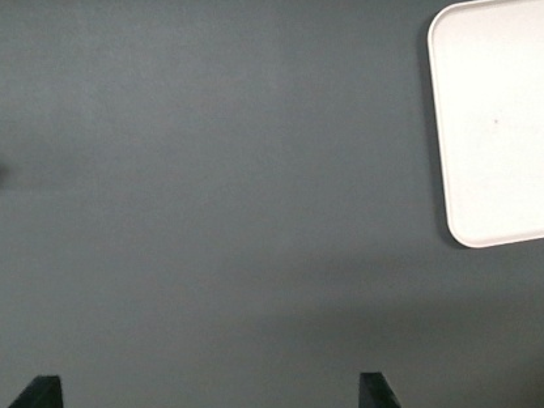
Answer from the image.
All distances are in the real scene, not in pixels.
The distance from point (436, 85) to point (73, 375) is 529 millimeters.
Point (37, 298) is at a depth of 567 millimeters.
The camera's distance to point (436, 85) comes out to 561 millimeters.
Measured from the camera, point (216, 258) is 572 millimeters away.
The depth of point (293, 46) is 548 millimeters.
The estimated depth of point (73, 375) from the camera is 582 millimeters.
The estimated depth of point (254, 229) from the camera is 571 millimeters.
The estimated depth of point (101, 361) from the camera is 581 millimeters.
